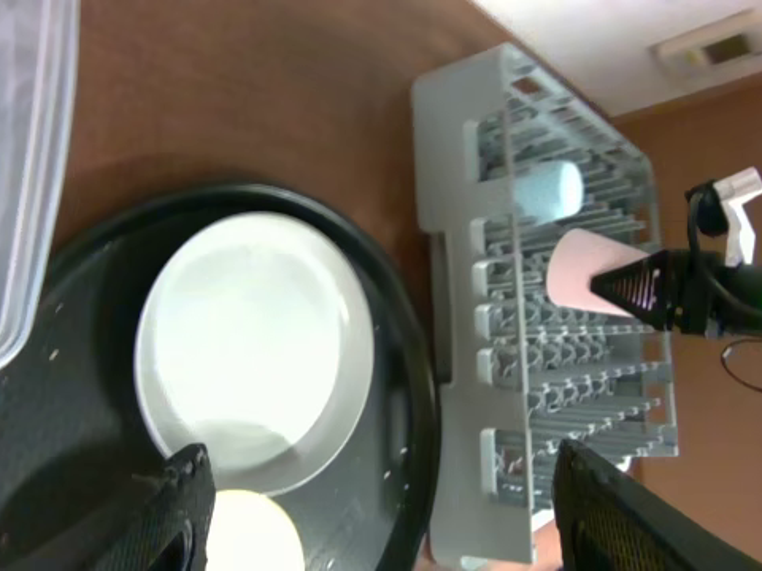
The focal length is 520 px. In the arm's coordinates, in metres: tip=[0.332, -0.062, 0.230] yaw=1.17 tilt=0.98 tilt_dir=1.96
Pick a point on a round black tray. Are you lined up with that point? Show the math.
Round black tray: pixel (45, 438)
Where the gripper would land if lowered vertically: (36, 405)
Offset right in the image ≈ 0.006 m
Offset up in the image ≈ -0.016 m
Image right, in the arm's axes = (cos(yaw), sin(yaw)) = (cos(1.17), sin(1.17)) = (0.390, 0.921)
Image up, in the arm's axes = (-sin(yaw), cos(yaw)) = (-0.921, 0.390)
Move = offset right × image right + offset up × image up = 0.006 × (0.390, 0.921) + (-0.016) × (-0.921, 0.390) = (0.017, -0.001) m
Goal = tip + move = (0.332, -0.062) + (0.017, -0.001) = (0.349, -0.063) m
Length of the move = √(0.017² + (-0.001)²) = 0.017 m
Lined up (within 0.02 m)? 0.017 < 0.02, so yes
